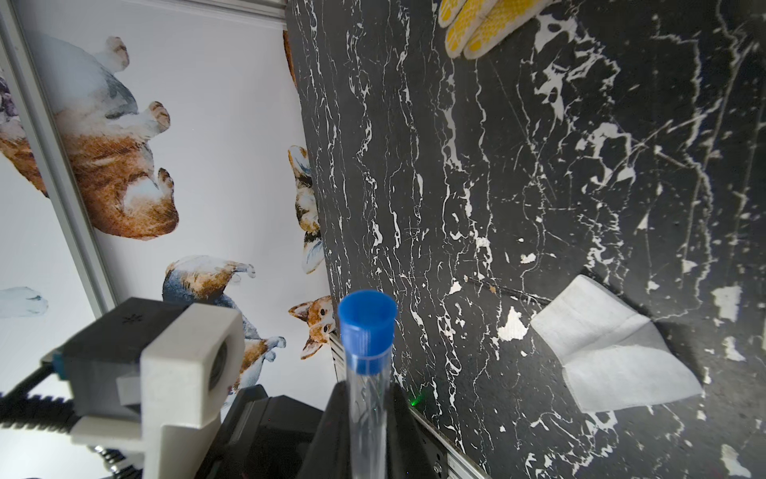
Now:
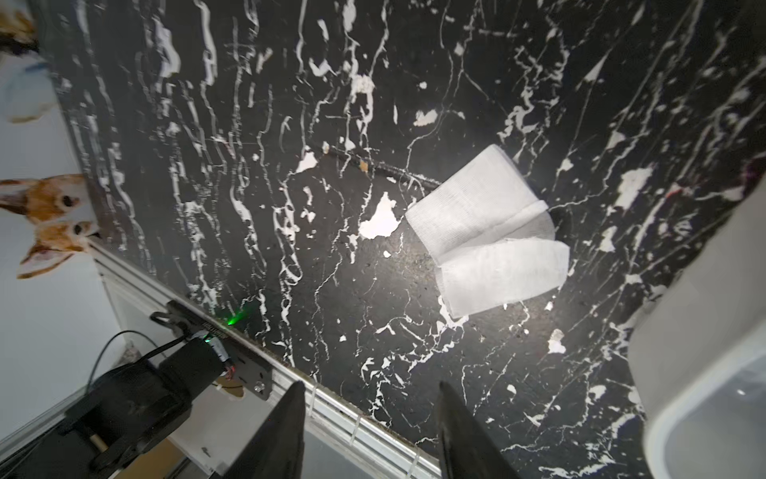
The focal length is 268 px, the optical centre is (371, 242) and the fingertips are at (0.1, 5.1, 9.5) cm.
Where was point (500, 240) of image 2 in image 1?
[609, 346]
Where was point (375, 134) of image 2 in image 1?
[496, 269]
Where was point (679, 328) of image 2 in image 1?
out of view
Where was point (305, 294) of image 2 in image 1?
[465, 384]
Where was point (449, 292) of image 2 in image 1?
[578, 390]
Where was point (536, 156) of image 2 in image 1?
[622, 279]
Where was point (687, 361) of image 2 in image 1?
out of view
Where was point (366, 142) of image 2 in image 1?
[491, 274]
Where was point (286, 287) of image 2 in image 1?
[451, 377]
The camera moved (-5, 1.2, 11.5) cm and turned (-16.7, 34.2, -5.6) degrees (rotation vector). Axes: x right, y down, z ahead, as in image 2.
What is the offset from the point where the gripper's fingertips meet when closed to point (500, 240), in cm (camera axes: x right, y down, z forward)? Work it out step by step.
In image 1: (609, 346)
Lens distortion: small
Corrected for the turn = (609, 346) rotated by (16.7, -34.2, 5.6) degrees = (395, 257)
Shift in x = 395 - 500 = -105 px
Pixels from centre = 395 - 371 = 24 px
Depth = (focal length × move right - pixels from centre × move ahead) / shift = (268 × (-5) - 24 × 11.5) / (-105) = (-1340 - 276) / (-105) = -1616 / (-105) = 15.4 cm
Right of the camera = (x - centre x) × depth / focal length = (500 - 371) × 15.4 / 268 = 7.4 cm
Down from the camera = (y - centre y) × depth / focal length = (240 - 242) × 15.4 / 268 = -0.1 cm
Offset = (right, down, depth) - fingertips = (7.4, -0.1, 15.4) - (0.1, 5.1, 9.5) = (7.3, -5.2, 5.9) cm
If I closed now, would that point be between the fingertips? no
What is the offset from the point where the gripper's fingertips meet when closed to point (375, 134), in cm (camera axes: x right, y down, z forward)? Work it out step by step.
In image 1: (496, 269)
Lens distortion: small, but non-square pixels can throw off triangulation
Depth by eye ≈ 18.2 cm
Right of the camera ≈ 0.3 cm
Down from the camera ≈ -6.8 cm
Offset = (right, down, depth) - fingertips = (0.3, -6.8, 18.2) - (0.1, 5.1, 9.5) = (0.2, -11.9, 8.7) cm
If I closed now, would that point be between the fingertips? no
